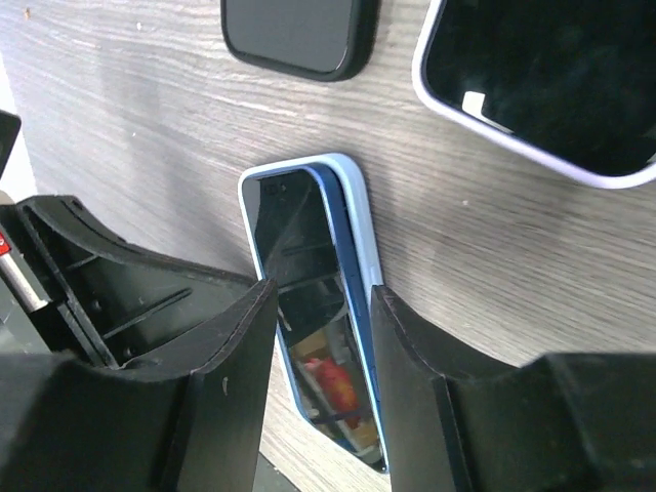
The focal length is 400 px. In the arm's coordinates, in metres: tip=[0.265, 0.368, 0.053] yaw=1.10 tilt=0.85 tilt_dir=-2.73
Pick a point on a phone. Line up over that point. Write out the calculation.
Phone: at (318, 40)
Where the gripper would land: (360, 273)
Error right in the image ≈ -0.021 m
Error up in the image ≈ 0.087 m
Image right, in the arm's axes = (cos(yaw), sin(yaw)) = (cos(1.10), sin(1.10)) = (0.454, 0.891)
Image up, in the arm's axes = (-sin(yaw), cos(yaw)) = (-0.891, 0.454)
Move = error right · image right + error up · image up = -0.021 · (0.454, 0.891) + 0.087 · (-0.891, 0.454) = (-0.087, 0.021) m
Target = tip + move = (0.265, 0.368) + (-0.087, 0.021) = (0.178, 0.389) m
Distance to move = √((-0.087)² + 0.021²) = 0.089 m
Lined up before the move (within 0.02 m)? 0.089 ≥ 0.02, so no
